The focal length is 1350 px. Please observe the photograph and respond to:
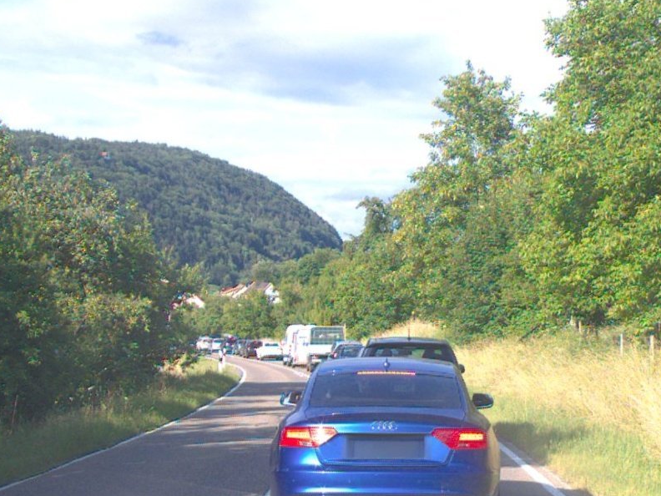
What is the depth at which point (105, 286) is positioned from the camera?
34938mm

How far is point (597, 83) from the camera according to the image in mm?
35855

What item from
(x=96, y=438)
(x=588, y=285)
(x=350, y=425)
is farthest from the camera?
(x=588, y=285)

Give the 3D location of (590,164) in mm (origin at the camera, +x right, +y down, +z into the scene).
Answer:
(6986, -2148, 36002)

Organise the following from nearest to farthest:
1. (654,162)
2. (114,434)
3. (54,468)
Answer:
(54,468) < (114,434) < (654,162)

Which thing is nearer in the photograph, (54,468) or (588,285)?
(54,468)

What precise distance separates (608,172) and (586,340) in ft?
26.6

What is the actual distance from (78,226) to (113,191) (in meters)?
2.22

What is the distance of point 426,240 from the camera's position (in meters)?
67.8

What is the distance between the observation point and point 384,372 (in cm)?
1065

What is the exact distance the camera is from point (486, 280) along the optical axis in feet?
200

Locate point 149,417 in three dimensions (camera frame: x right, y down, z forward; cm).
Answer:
(-340, 304, 2554)

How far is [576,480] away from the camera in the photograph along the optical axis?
15002 mm

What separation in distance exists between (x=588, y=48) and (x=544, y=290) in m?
6.89

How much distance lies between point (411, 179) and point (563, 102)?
3018 cm

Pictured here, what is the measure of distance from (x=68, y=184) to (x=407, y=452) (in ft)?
87.8

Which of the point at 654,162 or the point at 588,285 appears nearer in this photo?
the point at 654,162

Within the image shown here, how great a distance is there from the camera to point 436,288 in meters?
68.2

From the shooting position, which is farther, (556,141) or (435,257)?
(435,257)

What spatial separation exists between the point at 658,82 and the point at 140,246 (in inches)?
561

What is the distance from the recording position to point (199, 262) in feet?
146

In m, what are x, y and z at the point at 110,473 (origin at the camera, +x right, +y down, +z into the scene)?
(-2.59, 2.52, 15.93)

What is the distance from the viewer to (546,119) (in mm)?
36614
